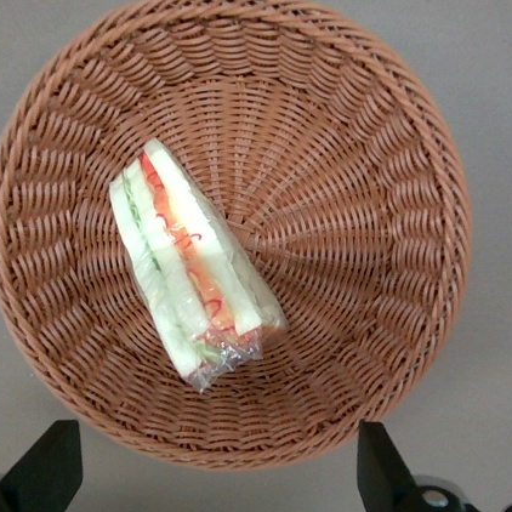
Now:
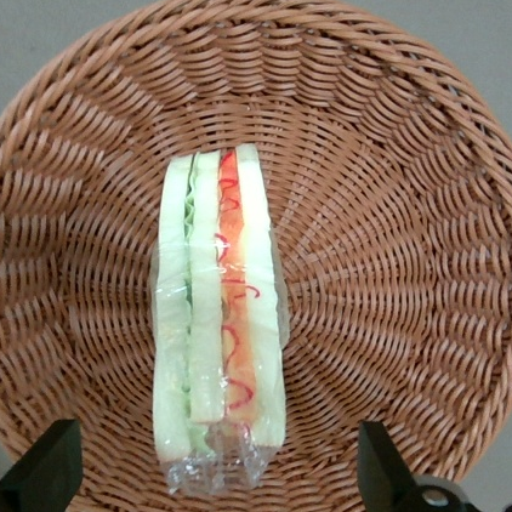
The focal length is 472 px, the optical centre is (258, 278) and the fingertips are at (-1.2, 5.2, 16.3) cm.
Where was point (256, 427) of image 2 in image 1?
[237, 321]
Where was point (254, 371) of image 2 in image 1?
[217, 287]
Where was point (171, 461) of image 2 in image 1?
[191, 373]
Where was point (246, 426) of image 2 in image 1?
[228, 325]
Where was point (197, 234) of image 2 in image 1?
[145, 223]
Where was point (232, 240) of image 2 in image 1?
[167, 212]
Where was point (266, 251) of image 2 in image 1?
[193, 205]
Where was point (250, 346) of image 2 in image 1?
[206, 272]
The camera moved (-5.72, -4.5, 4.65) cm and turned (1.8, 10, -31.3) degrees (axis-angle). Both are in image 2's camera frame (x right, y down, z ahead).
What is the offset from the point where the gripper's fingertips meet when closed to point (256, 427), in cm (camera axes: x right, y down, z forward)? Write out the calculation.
In image 1: (237, 321)
Lens distortion: small
With the camera's turn undone = (237, 321) rotated by (-1.8, -10, 31.3) degrees = (133, 297)
Parallax in y = 297 - 427 = -130 px
Pixels from centre = 297 - 278 = 19 px
Depth = (focal length * move down - pixels from centre * move ahead) / parallax = (472 * (-4.5) - 19 * 4.65) / (-130) = (-2124 - 88.35) / (-130) = -2212.35 / (-130) = 17.0 cm
Right of the camera = (x - centre x) * depth / focal length = (256 - 258) * 17.0 / 472 = -0.1 cm
Down from the camera = (y - centre y) * depth / focal length = (427 - 278) * 17.0 / 472 = 5.4 cm
Offset = (right, down, depth) - fingertips = (-0.1, 5.4, 17.0) - (-1.2, 5.2, 16.3) = (1.1, 0.2, 0.7) cm
Between the fingers? maybe
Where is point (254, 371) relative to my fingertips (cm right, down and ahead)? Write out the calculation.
In image 1: (217, 287)
Lens distortion: small
With the camera's turn undone = (217, 287) rotated by (-1.8, -10, 31.3) degrees = (133, 256)
Parallax in x = 133 - 254 = -121 px
Pixels from centre = 133 - 258 = -125 px
Depth = (focal length * move right - pixels from centre * move ahead) / parallax = (472 * (-5.72) - (-125) * 4.65) / (-121) = (-2699.84 - (-581.25)) / (-121) = -2118.59 / (-121) = 17.5 cm
Right of the camera = (x - centre x) * depth / focal length = (254 - 258) * 17.5 / 472 = -0.1 cm
Down from the camera = (y - centre y) * depth / focal length = (371 - 278) * 17.5 / 472 = 3.4 cm
Offset = (right, down, depth) - fingertips = (-0.1, 3.4, 17.5) - (-1.2, 5.2, 16.3) = (1.1, -1.8, 1.2) cm
Between the fingers? maybe
